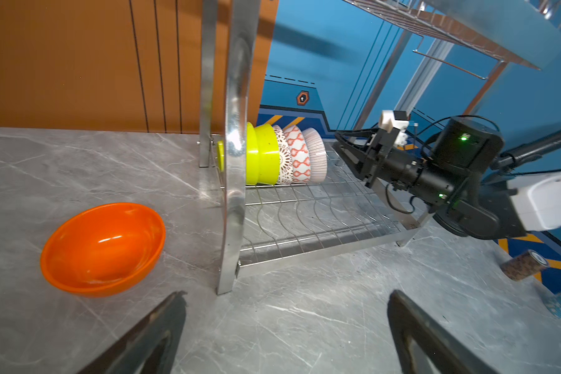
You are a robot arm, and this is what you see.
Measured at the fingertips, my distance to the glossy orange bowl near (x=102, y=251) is 288 millimeters.
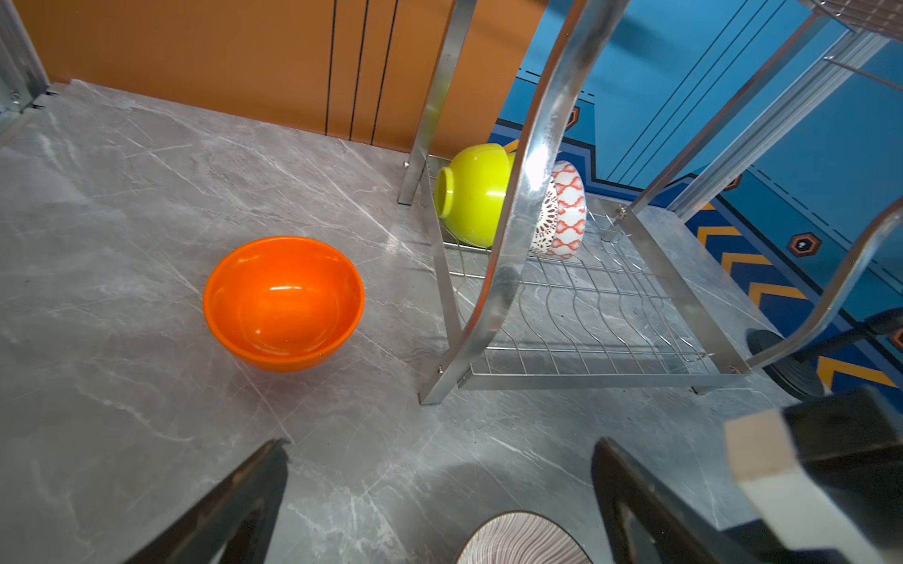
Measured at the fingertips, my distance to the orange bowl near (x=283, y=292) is 229 millimeters.
